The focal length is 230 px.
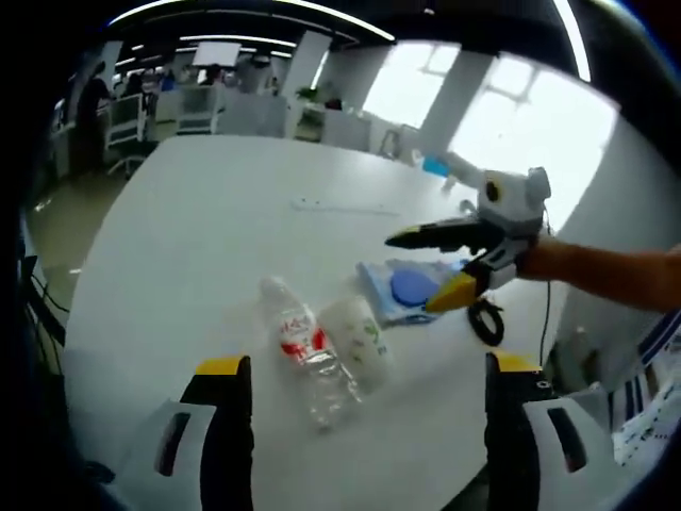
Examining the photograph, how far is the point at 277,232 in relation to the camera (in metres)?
0.386

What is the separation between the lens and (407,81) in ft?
9.294

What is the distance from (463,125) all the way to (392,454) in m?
3.167

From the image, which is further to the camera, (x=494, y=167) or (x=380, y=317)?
(x=494, y=167)

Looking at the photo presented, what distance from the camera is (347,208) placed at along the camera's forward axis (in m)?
0.548

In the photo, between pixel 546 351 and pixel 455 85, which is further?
pixel 455 85

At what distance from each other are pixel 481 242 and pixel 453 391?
0.213 meters

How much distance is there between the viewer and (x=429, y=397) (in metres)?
0.252

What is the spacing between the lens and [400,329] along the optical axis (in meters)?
0.326

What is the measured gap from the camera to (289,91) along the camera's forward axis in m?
3.741

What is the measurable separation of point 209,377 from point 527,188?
0.287 meters

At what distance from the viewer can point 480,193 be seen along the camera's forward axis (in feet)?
0.748

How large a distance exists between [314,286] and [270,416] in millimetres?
195

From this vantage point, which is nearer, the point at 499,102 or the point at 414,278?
the point at 414,278

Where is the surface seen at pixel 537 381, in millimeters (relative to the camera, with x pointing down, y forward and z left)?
(52, 65, -76)

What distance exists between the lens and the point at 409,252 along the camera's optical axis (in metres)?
0.499

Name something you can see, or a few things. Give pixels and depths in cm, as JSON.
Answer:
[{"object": "white table", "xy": [213, 235], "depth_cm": 31.7}, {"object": "blue-and-white packet", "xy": [401, 289], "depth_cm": 38.0}, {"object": "translucent cup", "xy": [356, 335], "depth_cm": 22.3}, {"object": "red label", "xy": [309, 353], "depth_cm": 19.2}]

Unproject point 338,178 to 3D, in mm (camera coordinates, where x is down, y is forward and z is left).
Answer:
(-266, 685, 73)
